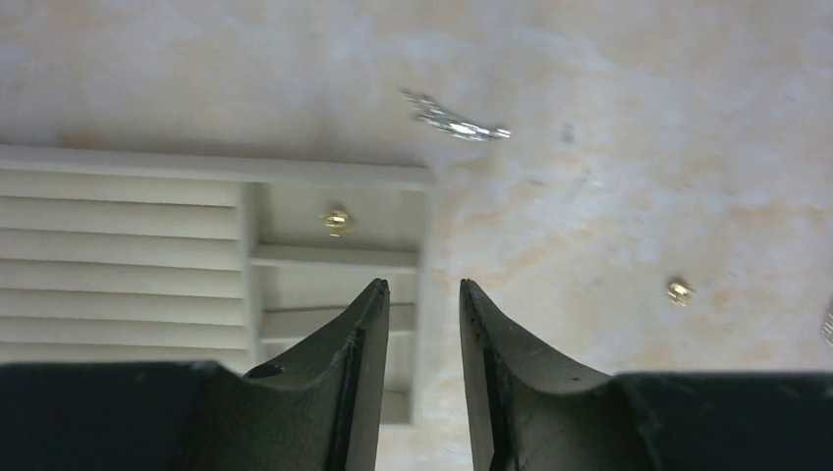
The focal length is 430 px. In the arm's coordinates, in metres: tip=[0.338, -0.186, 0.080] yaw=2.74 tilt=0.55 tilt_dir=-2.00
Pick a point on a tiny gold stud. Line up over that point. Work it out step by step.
Tiny gold stud: pixel (681, 291)
Where the gripper would land: (421, 234)
Error right in the picture: about 0.140 m
Error up in the picture: about -0.035 m
Picture right, in the arm's axes = (cos(yaw), sin(yaw)) = (cos(2.74), sin(2.74)) = (-0.920, 0.391)
Picture up, in the arm's axes = (-sin(yaw), cos(yaw)) = (-0.391, -0.920)
Move = error right * picture right + error up * picture up = 0.140 * (-0.920, 0.391) + (-0.035) * (-0.391, -0.920) = (-0.115, 0.087) m
New position = tip + move = (0.338, -0.186) + (-0.115, 0.087) = (0.223, -0.099) m
Length of the move = sqrt((-0.115)^2 + 0.087^2) = 0.144 m
Lined up before moving (within 0.02 m)? 0.144 >= 0.02, so no
